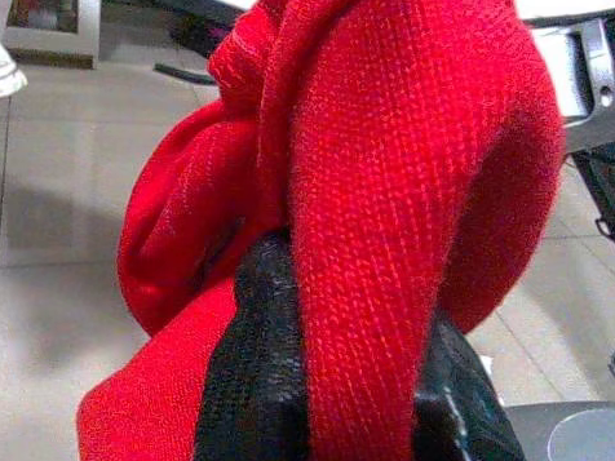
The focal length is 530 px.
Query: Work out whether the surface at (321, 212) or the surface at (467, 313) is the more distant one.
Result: the surface at (467, 313)
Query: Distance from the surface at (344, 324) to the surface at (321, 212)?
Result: 0.5 inches
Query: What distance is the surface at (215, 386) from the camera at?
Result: 2.5 inches
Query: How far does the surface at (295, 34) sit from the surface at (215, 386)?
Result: 1.8 inches
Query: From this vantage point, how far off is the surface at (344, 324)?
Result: 2.3 inches
